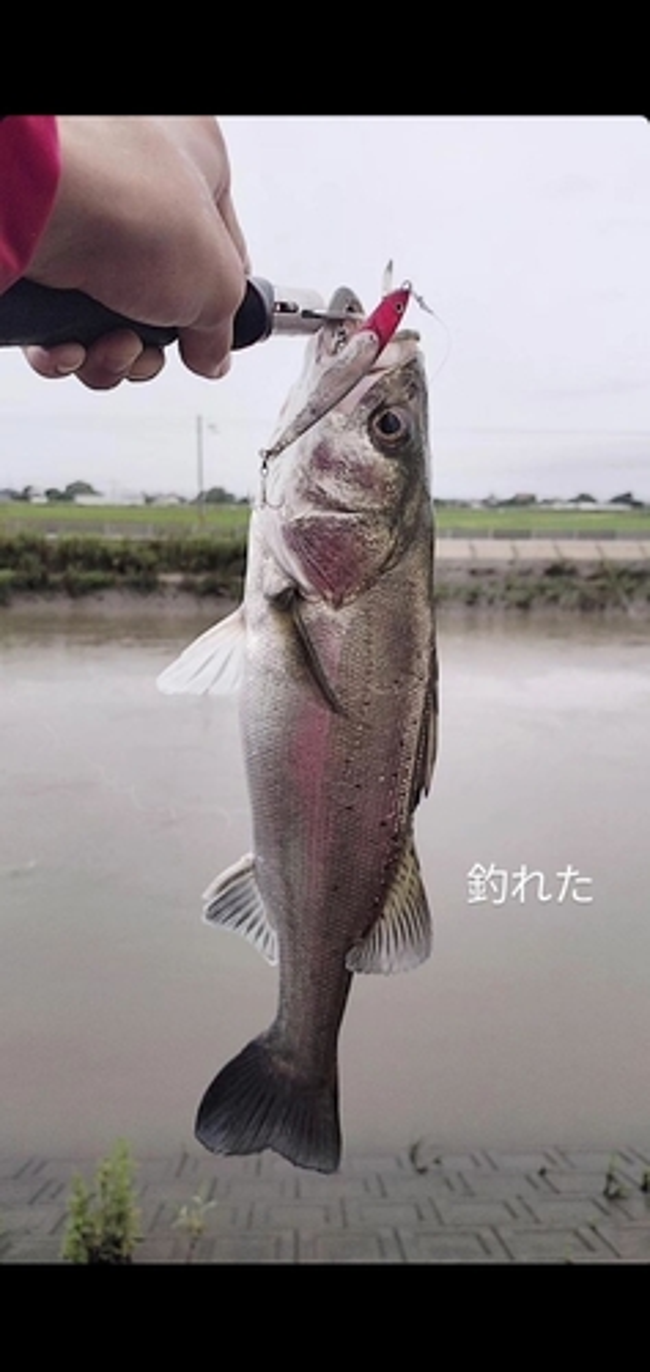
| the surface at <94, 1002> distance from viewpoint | 126 cm |
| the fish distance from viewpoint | 90 cm |
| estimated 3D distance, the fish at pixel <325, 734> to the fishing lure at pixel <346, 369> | 16 cm |
